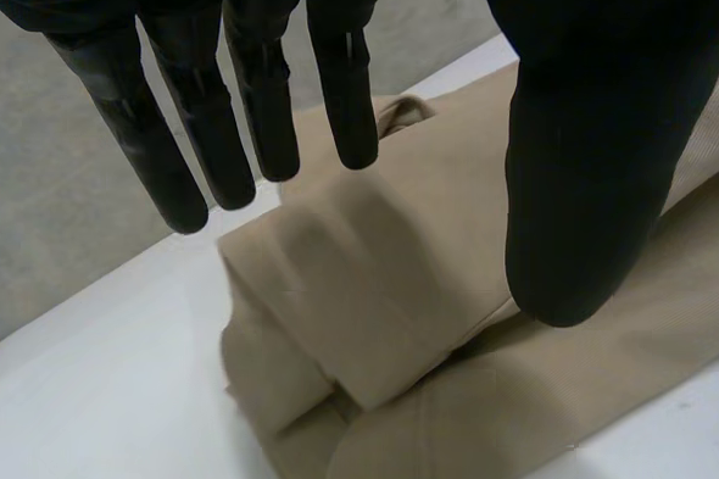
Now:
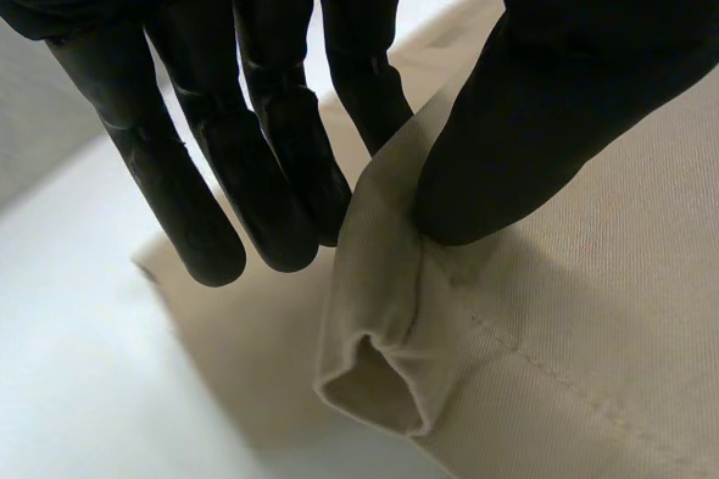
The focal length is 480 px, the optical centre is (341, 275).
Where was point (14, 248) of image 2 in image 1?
[231, 223]
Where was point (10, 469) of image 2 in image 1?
[200, 389]
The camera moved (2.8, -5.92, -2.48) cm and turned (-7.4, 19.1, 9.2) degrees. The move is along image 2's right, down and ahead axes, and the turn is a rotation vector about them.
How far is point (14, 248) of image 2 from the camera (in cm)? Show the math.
Same point in image 1: (231, 223)
Lens distortion: small
Corrected for the turn = (231, 223) rotated by (7.4, -19.1, -9.2) degrees = (22, 182)
Disparity in y = 182 - 248 = -66 px
Pixels from centre = 182 - 275 = -93 px
Depth = (focal length * move down - pixels from centre * move ahead) / disparity = (480 * (-5.92) - (-93) * (-2.48)) / (-66) = (-2841.6 - 230.64) / (-66) = -3072.24 / (-66) = 46.5 cm
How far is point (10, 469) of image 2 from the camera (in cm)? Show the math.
Same point in image 1: (200, 389)
Lens distortion: small
Corrected for the turn = (200, 389) rotated by (7.4, -19.1, -9.2) degrees = (27, 376)
Disparity in y = 376 - 469 = -93 px
Pixels from centre = 376 - 275 = 101 px
Depth = (focal length * move down - pixels from centre * move ahead) / disparity = (480 * (-5.92) - 101 * (-2.48)) / (-93) = (-2841.6 - (-250.48)) / (-93) = -2591.12 / (-93) = 27.9 cm
